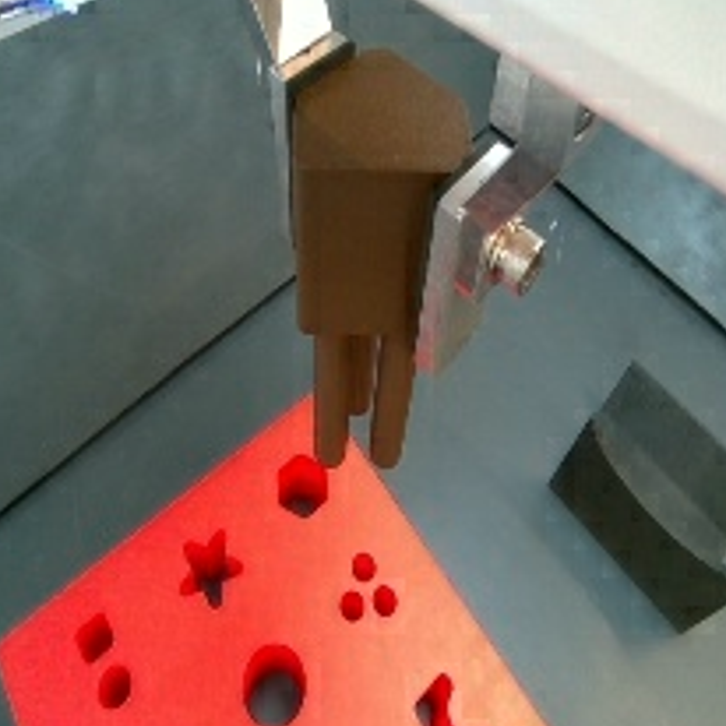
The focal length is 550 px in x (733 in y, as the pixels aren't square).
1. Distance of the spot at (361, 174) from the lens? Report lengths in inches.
4.6 in.
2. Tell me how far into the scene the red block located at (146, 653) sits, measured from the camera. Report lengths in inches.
11.8 in.
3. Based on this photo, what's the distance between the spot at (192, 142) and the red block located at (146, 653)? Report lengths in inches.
11.3 in.
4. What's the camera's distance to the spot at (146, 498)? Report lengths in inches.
15.5 in.
